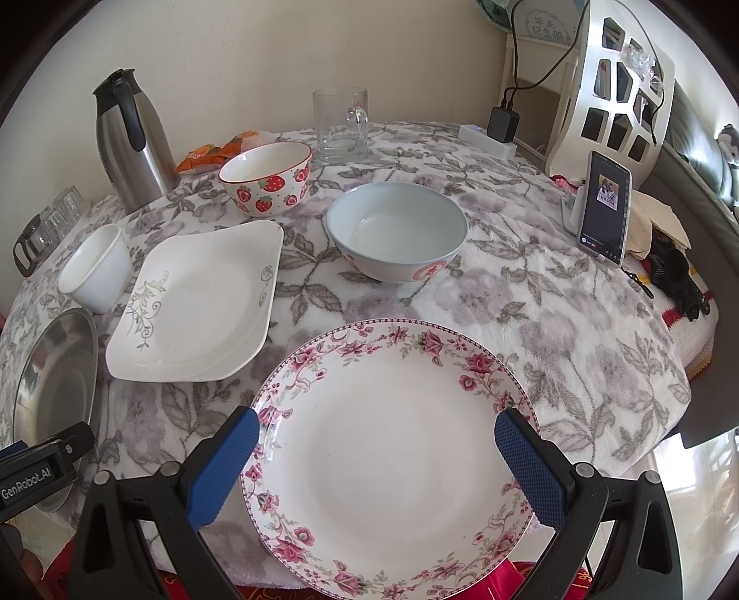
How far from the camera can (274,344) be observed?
0.208m

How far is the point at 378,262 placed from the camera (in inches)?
7.38

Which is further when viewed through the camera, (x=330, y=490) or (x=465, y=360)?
(x=465, y=360)

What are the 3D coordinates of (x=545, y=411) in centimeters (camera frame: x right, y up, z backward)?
(12.9, -6.5, -18.0)

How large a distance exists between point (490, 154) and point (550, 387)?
44.8cm

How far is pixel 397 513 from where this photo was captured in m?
0.145

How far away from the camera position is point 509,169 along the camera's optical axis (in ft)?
1.309

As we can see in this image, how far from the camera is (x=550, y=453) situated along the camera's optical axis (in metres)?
0.069

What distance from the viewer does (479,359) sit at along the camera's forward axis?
0.179 metres

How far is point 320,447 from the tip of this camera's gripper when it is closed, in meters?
0.065

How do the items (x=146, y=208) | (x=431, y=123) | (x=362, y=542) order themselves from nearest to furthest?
(x=362, y=542) → (x=146, y=208) → (x=431, y=123)

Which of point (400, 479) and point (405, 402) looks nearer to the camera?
point (400, 479)

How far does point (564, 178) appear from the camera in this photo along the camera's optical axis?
39.3 centimetres

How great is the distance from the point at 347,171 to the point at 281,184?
5.10 inches

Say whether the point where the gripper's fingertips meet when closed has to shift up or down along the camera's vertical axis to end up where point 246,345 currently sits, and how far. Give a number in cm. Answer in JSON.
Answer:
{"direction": "up", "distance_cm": 2.3}

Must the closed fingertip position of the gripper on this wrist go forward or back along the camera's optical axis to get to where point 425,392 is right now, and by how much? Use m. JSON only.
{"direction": "forward", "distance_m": 0.057}

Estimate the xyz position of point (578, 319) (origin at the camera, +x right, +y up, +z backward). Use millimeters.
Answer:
(199, 6, -226)

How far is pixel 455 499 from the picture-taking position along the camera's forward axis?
0.147m

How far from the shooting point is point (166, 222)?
31.1 centimetres

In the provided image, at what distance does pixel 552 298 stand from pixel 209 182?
0.491 metres

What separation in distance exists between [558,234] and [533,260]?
8.7cm

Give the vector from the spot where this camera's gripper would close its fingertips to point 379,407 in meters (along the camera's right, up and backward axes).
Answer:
(0.002, -0.017, -0.052)

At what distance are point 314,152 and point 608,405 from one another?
1.705 feet

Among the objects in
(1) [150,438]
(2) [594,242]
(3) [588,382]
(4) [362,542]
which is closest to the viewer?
(4) [362,542]

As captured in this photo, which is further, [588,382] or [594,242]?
[594,242]

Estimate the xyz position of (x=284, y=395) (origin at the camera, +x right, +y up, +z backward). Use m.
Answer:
(-0.057, -0.045, -0.170)

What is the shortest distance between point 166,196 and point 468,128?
1.856 ft
